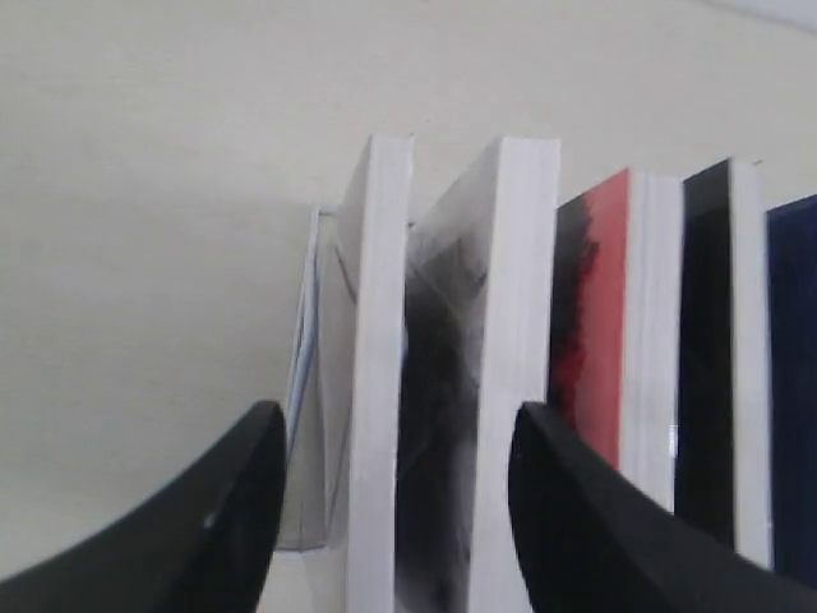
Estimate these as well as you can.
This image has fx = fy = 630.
shift to point the jaws at the blue book near (793, 222) ... right: 123 millimetres, then up: 19 millimetres
jaw tips to the blue book near (793, 222) forward along the approach axis ... 90 millimetres
